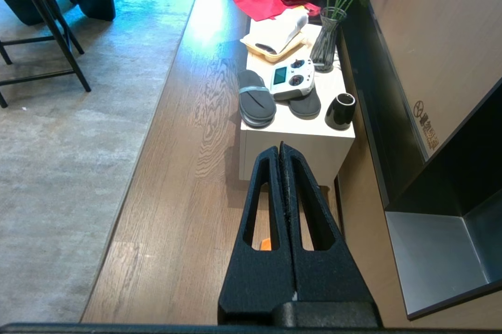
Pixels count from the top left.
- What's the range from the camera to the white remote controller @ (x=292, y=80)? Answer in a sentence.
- Measured from the camera, the white remote controller @ (x=292, y=80) is 104.3 cm away.
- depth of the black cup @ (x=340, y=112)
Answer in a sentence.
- In camera coordinates, the black cup @ (x=340, y=112) has a depth of 97.0 cm.
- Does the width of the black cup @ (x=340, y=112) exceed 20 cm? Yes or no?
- no
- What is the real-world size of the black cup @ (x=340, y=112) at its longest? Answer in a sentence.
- The maximum extent of the black cup @ (x=340, y=112) is roughly 11.9 cm.
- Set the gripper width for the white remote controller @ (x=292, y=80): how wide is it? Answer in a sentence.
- The white remote controller @ (x=292, y=80) is approximately 15.2 cm in width.
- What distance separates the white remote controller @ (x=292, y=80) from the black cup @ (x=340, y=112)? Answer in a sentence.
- Between the white remote controller @ (x=292, y=80) and the black cup @ (x=340, y=112), the distance is 20.3 cm.
